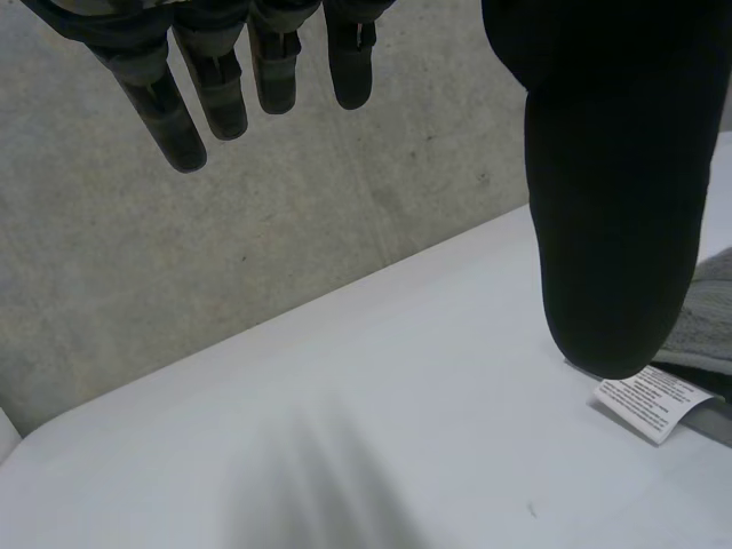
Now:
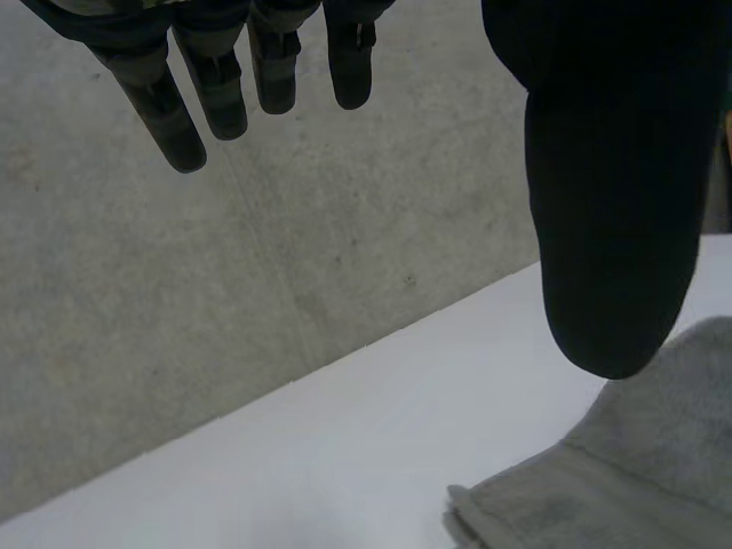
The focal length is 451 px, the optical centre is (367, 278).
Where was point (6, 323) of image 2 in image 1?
[113, 205]
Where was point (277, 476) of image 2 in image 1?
[370, 336]
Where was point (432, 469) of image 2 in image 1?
[530, 315]
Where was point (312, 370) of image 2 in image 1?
[388, 263]
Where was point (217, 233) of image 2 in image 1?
[297, 124]
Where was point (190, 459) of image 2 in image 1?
[281, 333]
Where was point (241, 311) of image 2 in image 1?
[321, 203]
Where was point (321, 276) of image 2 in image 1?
[397, 170]
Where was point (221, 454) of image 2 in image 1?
[311, 327]
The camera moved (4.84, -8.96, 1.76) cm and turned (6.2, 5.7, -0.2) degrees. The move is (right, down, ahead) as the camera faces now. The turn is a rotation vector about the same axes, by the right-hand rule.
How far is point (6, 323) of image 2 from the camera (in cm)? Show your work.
Same point in image 1: (113, 205)
Lens distortion: small
With the camera's turn undone = (113, 205) rotated by (-6.2, -5.7, 0.2) degrees = (54, 250)
Disparity in y = 250 − 323 = -73 px
Pixels from centre = 250 − 278 = -28 px
Depth = (focal length × move down − pixels from centre × move ahead) / disparity = (451 × (-8.96) − (-28) × 1.76) / (-73) = (-4040.96 − (-49.28)) / (-73) = -3991.68 / (-73) = 54.7 cm
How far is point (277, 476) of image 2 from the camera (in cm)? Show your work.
Same point in image 1: (370, 336)
Lens distortion: small
With the camera's turn undone = (370, 336) rotated by (-6.2, -5.7, 0.2) degrees = (324, 387)
Disparity in y = 387 − 476 = -89 px
Pixels from centre = 387 − 278 = 109 px
Depth = (focal length × move down − pixels from centre × move ahead) / disparity = (451 × (-8.96) − 109 × 1.76) / (-89) = (-4040.96 − 191.84) / (-89) = -4232.8 / (-89) = 47.6 cm
